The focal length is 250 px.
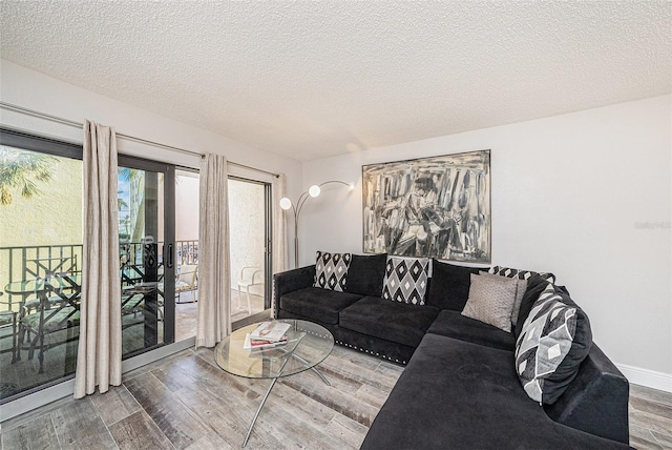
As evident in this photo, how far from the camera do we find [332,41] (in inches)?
59.4

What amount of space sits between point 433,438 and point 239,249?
13.5 ft

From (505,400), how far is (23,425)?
120 inches

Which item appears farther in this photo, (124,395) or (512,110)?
(512,110)

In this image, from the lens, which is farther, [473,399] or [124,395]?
[124,395]

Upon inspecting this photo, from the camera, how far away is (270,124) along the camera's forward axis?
2760 millimetres

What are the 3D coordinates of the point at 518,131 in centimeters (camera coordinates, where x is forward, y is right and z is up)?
(265, 194, 99)

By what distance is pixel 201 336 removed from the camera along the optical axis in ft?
9.04

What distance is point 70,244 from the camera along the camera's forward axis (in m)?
2.06

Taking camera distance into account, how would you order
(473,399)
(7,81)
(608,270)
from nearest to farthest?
1. (473,399)
2. (7,81)
3. (608,270)

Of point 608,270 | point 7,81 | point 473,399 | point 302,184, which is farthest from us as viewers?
point 302,184

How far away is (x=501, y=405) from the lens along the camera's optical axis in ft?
3.92

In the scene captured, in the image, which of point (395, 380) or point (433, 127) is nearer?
point (395, 380)

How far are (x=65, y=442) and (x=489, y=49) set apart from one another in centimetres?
364

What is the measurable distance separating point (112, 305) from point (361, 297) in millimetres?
2437

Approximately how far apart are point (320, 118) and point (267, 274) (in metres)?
2.51

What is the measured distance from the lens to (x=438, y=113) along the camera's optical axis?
247 centimetres

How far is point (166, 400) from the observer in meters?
1.93

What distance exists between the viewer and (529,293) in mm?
1941

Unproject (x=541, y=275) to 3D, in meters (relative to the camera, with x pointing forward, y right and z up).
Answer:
(2.21, 1.82, -0.45)

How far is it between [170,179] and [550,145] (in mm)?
3954

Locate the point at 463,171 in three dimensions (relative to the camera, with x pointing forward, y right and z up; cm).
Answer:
(290, 149, 62)

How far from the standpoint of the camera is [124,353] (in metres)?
2.35
